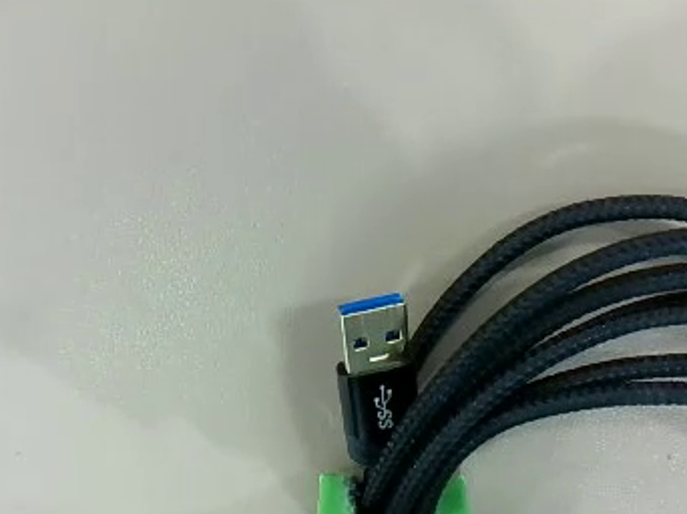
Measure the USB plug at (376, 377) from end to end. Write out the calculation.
True size ~ 2.7 cm
Opposite edges: (366, 299), (385, 444)
Size in pixels = sqrt((385 - 366)**2 + (444 - 299)**2) = 146 px
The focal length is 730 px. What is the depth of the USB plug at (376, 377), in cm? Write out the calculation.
Depth = focal length * true size / size in pixels = 730 * 2.7 / 146 = 13.5 cm
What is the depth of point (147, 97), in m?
0.13
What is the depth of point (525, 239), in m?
0.13
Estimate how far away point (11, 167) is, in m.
0.13
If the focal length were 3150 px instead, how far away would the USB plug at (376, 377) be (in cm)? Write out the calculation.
Depth = focal length * true size / size in pixels = 3150 * 2.7 / 146 = 58.3 cm
